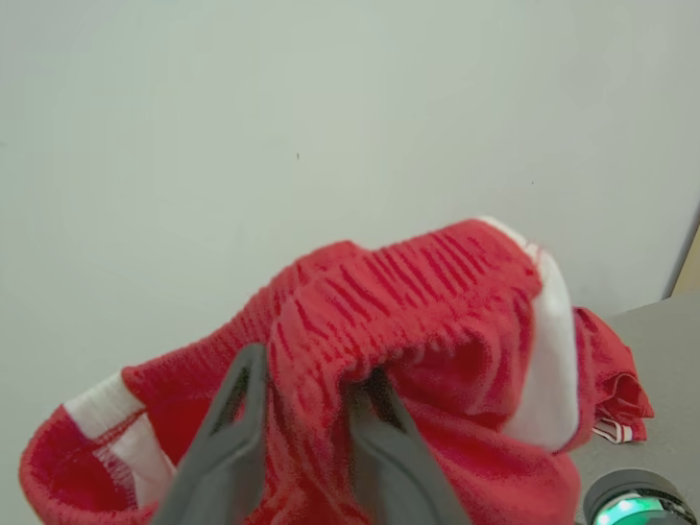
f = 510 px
depth of the spot at (274,102) (cm) = 64.8
depth to the spot at (503,96) (cm) = 90.7
Euclidean the spot at (95,232)–the spot at (697,136) (cm) = 148.0
